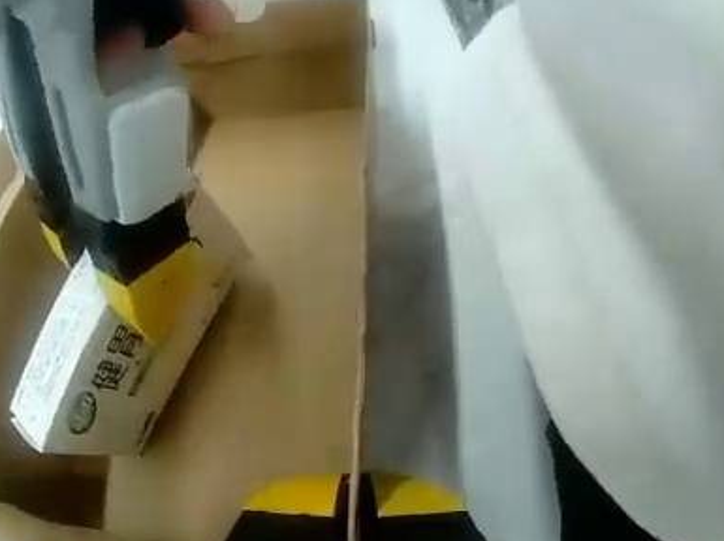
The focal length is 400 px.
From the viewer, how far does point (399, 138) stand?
9.82 inches

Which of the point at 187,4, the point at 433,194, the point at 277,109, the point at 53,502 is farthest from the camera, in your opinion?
the point at 277,109

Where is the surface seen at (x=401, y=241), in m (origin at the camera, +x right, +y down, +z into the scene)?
(0.020, -0.015, 0.206)

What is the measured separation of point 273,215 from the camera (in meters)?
0.221

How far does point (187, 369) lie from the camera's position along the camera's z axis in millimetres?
173

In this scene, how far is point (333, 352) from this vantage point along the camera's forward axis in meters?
0.176

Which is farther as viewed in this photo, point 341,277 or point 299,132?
point 299,132

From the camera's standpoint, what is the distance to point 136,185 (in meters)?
0.074

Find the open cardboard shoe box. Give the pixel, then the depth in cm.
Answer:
(288, 201), 22.6 cm

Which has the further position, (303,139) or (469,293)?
(303,139)

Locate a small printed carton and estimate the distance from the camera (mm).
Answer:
(110, 357), 119 mm

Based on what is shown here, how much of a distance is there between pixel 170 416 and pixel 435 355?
0.125 meters

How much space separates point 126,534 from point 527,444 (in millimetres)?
185

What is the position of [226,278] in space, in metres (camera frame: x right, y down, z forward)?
(-0.065, 0.004, 0.184)

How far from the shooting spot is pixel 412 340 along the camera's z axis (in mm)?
176

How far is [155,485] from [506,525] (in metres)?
0.154

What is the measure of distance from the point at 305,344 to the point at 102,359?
0.090m

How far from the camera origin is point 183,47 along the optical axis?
0.719 ft

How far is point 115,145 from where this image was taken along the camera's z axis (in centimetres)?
6.5
